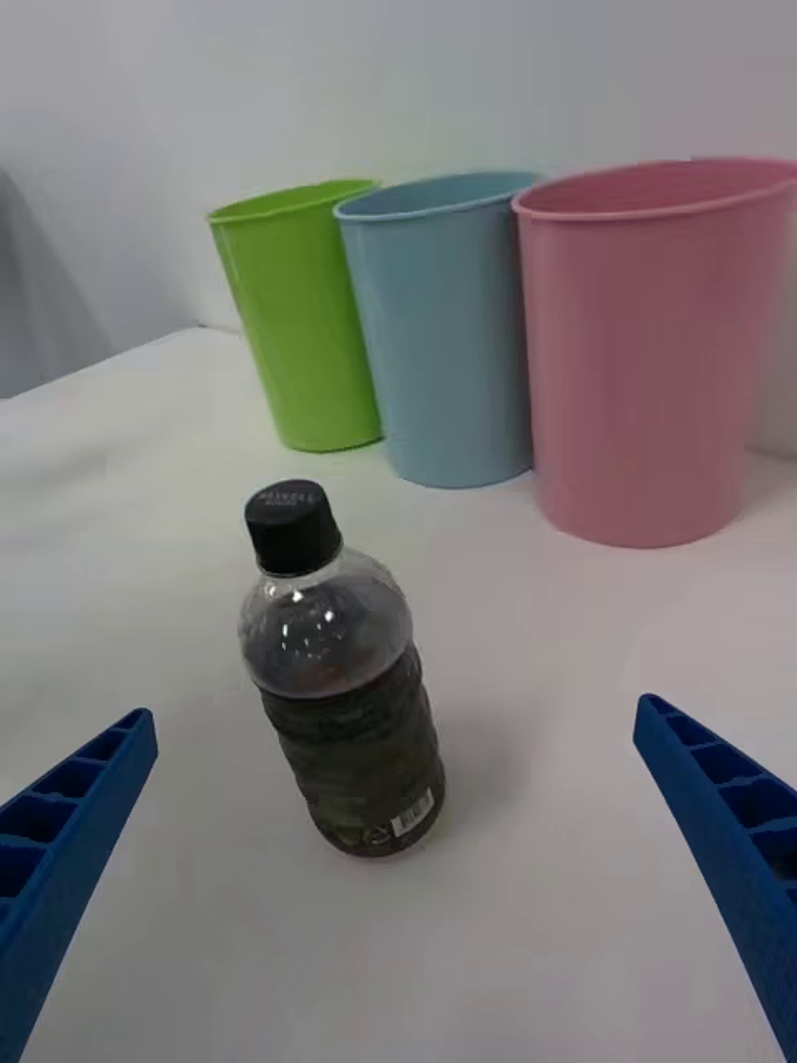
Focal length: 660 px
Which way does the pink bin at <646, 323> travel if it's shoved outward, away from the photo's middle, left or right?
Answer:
Right.
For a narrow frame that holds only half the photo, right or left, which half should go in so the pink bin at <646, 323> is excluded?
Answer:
Left.
